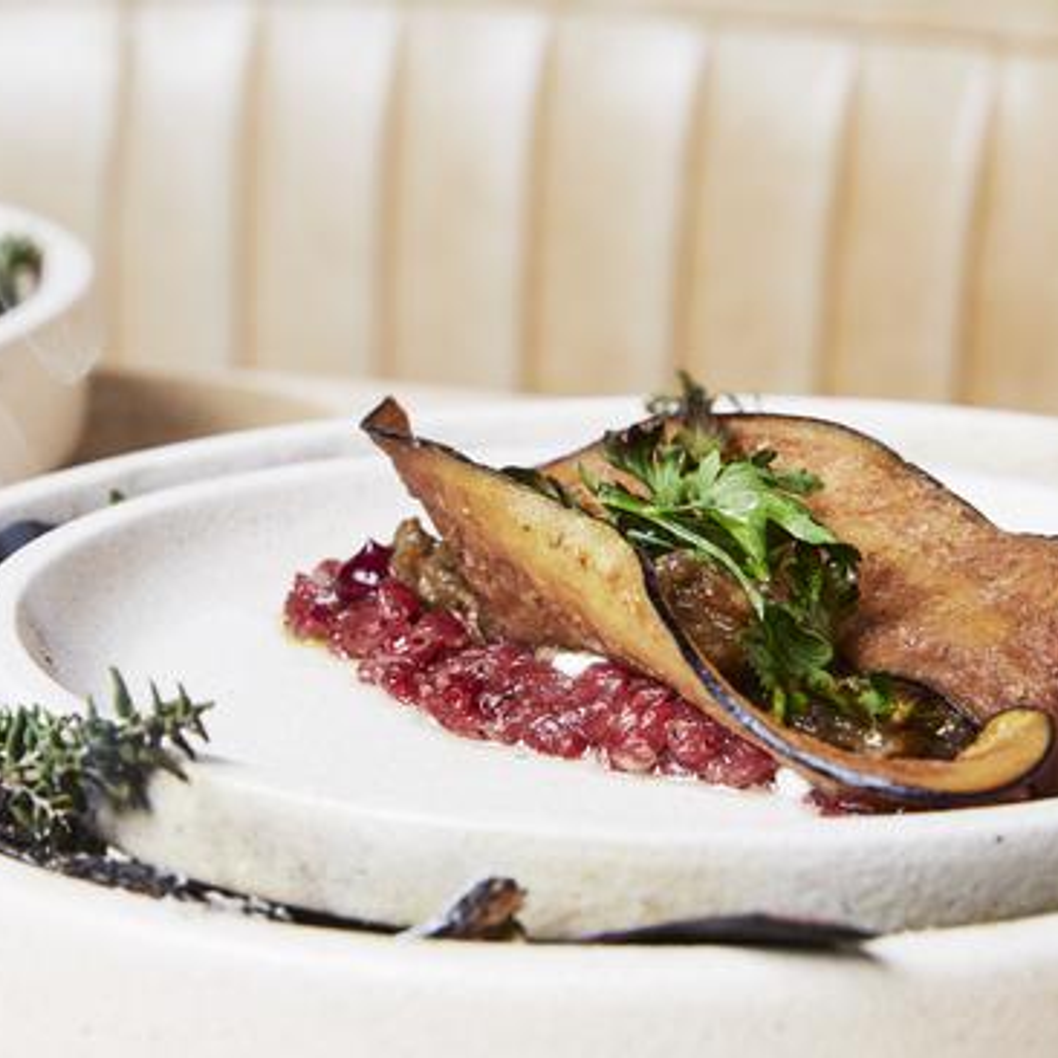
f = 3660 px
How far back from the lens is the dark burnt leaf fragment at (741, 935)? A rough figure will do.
Around 439 mm.

